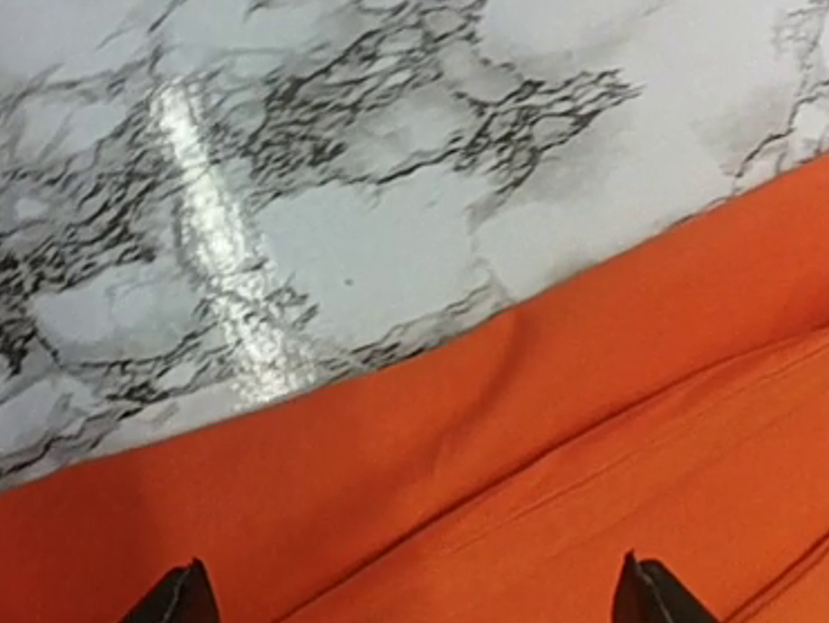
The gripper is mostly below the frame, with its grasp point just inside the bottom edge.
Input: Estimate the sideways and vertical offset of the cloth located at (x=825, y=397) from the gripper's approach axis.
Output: right by 14.2 cm and down by 6.6 cm
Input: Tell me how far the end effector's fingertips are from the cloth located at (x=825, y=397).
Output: 19.7 cm
